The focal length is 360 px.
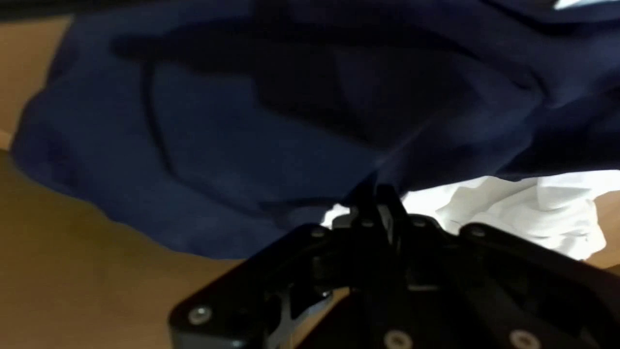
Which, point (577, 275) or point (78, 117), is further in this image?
point (78, 117)

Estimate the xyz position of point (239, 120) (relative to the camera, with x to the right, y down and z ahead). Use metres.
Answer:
(-0.032, -0.024, 0.156)

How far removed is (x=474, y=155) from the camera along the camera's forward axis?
0.562ft

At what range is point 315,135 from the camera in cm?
15.2

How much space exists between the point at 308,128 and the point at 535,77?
10.7cm

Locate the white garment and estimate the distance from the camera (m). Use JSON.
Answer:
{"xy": [542, 213], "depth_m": 0.337}

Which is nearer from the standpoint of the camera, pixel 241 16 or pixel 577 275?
pixel 577 275

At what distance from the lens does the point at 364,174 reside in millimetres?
155

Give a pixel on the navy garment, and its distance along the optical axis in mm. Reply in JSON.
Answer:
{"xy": [218, 145], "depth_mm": 162}

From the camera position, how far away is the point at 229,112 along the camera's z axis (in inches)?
6.11

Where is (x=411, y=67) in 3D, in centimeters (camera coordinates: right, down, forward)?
(4.3, -4.7, 15.3)

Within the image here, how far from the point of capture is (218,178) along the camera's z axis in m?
0.167

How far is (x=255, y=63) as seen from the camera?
0.150 meters

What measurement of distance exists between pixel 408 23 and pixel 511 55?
4.9 cm

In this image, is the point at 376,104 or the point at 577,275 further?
the point at 376,104

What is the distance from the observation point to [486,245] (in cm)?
11.5

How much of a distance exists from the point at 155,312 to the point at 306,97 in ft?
0.666

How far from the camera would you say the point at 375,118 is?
15.3 cm
